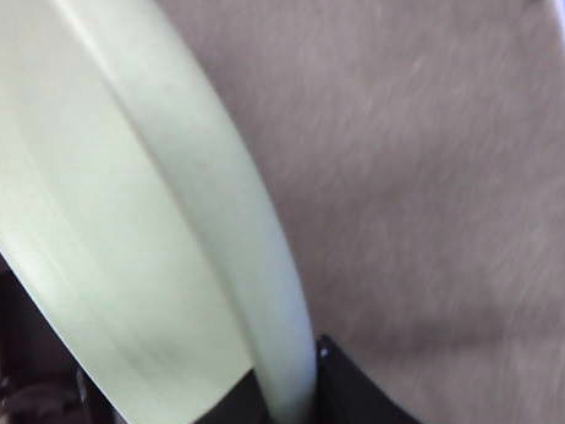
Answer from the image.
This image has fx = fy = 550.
- Range to the point at [313, 10]?
[A] 22.3 centimeters [B] 32.9 centimeters [C] 15.1 centimeters
- B
- How far is the point at [92, 204] from where the picture was taken?
[A] 12.0 centimeters [B] 8.0 centimeters [C] 17.9 centimeters
- C
- Tell me how far into the scene the point at [184, 361] sits, measured from the camera.
[A] 27.1 centimeters [B] 40.0 centimeters [C] 18.4 centimeters
- C
- Compute the depth of the point at [202, 221] in camera coordinates.
[A] 8.0 centimeters [B] 4.9 centimeters [C] 3.0 centimeters
- A
- Tell me the distance between the camera and the point at [144, 147].
[A] 3.7 centimeters [B] 1.8 centimeters [C] 7.6 centimeters
- C
- Depth ordering question: the point at [77, 396] in front of the point at [82, 315] relative to the camera?
[A] No [B] Yes
- A
